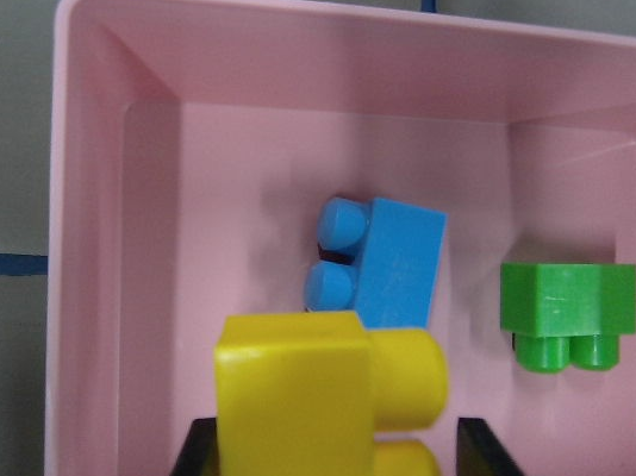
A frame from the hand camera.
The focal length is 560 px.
**What's the depth of the surface at column 284, row 381 in this frame (millimeters)? Use a full sentence.**
The scene depth at the surface at column 284, row 381 is 132mm.

**What's the depth of the surface at column 504, row 196 in this frame (millimeters)? Use a full sentence.**
As far as I can tell, the surface at column 504, row 196 is 325mm from the camera.

**quick check: the surface at column 575, row 383 or the surface at column 466, row 27 closer to cam? Use a full sentence.**
For the surface at column 575, row 383 versus the surface at column 466, row 27, closer to the camera is the surface at column 466, row 27.

**How much farther away does the surface at column 596, row 307 sit than the surface at column 319, row 474 (millimeters)? Use a full sentence.**
The depth of the surface at column 596, row 307 minus the depth of the surface at column 319, row 474 comes out to 174mm.

